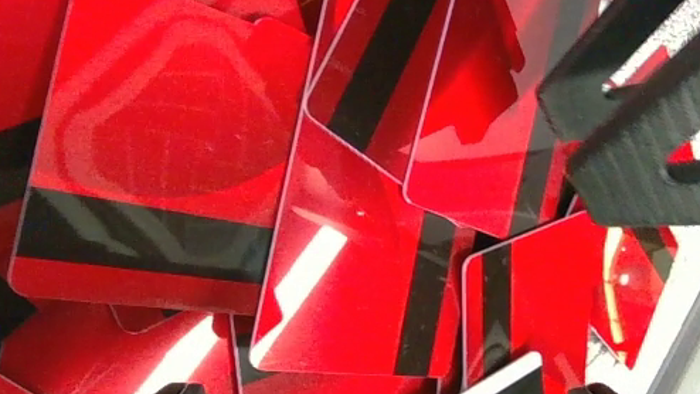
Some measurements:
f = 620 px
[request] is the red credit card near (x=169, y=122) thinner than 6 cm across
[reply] Yes.
